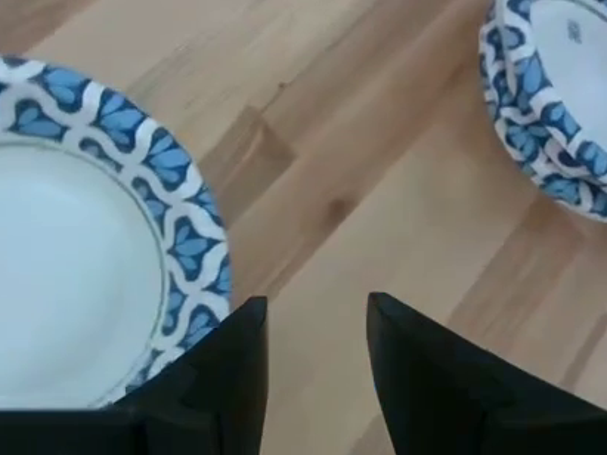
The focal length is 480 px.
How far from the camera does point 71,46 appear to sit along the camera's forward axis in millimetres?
233

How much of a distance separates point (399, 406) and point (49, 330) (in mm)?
184

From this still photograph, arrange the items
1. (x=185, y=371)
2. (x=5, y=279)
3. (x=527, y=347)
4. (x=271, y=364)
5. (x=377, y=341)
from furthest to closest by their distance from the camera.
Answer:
(x=527, y=347) > (x=271, y=364) > (x=5, y=279) > (x=377, y=341) > (x=185, y=371)

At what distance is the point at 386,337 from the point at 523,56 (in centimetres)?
21.2

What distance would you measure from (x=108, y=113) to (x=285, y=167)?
0.102 meters

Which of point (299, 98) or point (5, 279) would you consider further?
point (299, 98)

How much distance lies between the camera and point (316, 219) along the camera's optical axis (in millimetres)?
270

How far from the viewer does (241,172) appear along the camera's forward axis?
0.844 ft

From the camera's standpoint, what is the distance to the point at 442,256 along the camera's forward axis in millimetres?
296

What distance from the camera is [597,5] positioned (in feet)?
1.088

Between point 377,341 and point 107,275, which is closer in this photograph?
point 377,341

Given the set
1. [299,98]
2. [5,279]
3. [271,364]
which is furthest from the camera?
[299,98]

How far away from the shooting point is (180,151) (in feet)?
0.670

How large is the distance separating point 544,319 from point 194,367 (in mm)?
304

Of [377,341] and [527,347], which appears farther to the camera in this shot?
[527,347]

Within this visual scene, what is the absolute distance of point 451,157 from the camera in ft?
1.008

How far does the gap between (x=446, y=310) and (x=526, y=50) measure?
0.148m

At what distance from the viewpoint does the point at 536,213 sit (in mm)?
326

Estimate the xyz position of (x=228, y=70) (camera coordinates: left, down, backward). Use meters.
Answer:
(0.042, -0.086, -0.262)

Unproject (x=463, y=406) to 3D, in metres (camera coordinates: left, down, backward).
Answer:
(-0.021, 0.024, -0.064)

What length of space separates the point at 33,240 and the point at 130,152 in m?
0.065

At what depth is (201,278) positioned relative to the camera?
205 millimetres

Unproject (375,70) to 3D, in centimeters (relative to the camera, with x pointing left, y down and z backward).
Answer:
(-4.3, -9.6, -29.6)
